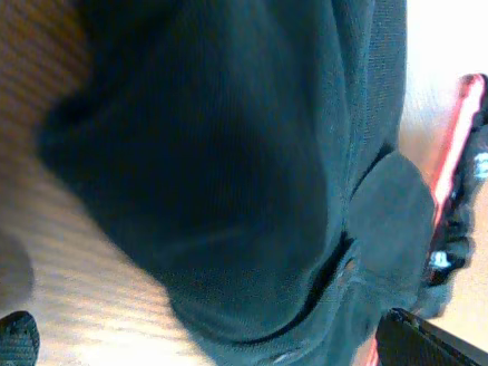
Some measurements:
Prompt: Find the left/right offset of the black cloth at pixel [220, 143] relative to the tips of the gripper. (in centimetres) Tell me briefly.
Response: About 0.3 cm right.

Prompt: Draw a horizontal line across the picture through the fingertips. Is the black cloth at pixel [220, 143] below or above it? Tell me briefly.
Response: The black cloth at pixel [220, 143] appears above the fingertips in the picture.

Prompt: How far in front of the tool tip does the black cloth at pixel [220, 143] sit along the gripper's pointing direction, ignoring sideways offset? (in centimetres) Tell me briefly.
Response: Around 1.6 cm to go.

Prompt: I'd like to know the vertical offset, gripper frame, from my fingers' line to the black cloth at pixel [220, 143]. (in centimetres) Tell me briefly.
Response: Approximately 4.6 cm up.

